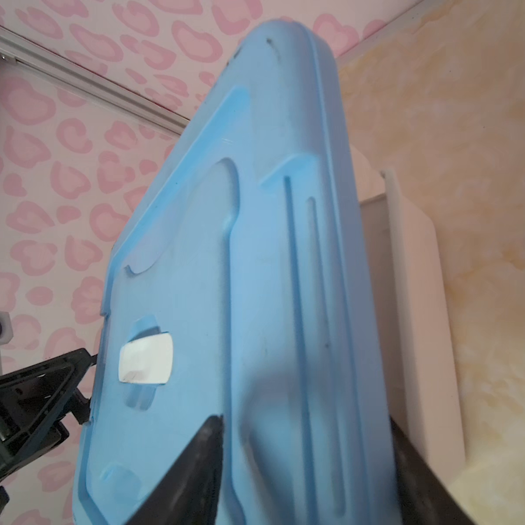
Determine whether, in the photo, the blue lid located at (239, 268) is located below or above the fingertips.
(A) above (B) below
A
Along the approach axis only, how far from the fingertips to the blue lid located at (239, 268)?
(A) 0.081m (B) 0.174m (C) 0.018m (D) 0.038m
D
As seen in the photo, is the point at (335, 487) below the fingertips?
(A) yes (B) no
A
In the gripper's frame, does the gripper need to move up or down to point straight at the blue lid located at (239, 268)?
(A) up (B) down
A
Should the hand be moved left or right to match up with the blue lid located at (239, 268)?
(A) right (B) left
B
